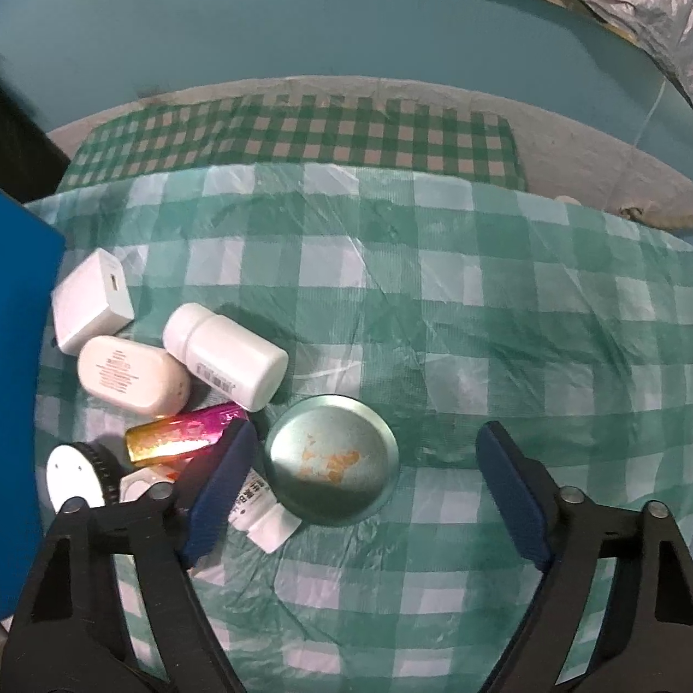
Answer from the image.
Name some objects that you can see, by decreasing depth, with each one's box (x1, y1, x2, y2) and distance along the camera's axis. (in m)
pink and gold tube: [125, 402, 248, 467], 0.148 m
white power adapter: [52, 248, 134, 356], 0.145 m
white plastic bottle: [78, 336, 190, 417], 0.139 m
white plastic bottle: [163, 303, 288, 412], 0.136 m
white plastic bottle: [228, 469, 301, 553], 0.129 m
round metal lid: [265, 395, 399, 526], 0.098 m

